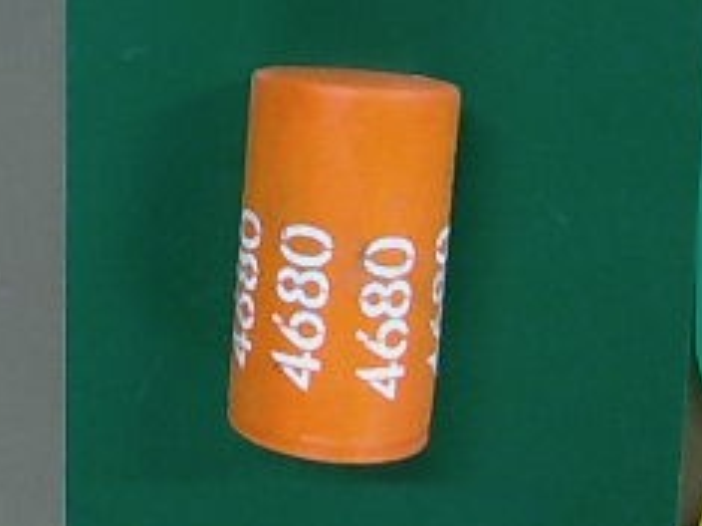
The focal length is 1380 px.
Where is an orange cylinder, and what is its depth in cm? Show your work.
Pixel: (353, 147)
Edges: (239, 257), (442, 274)
Apparent size = √((442 − 239)² + (274 − 257)²) = 204 px
Physical size ≈ 4.5 cm
Distance = focal length × physical size / apparent size = 1380 × 4.5 / 204 = 30.4 cm
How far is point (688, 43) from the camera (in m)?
0.315
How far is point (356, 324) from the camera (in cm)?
29.9
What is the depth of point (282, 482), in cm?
33.3
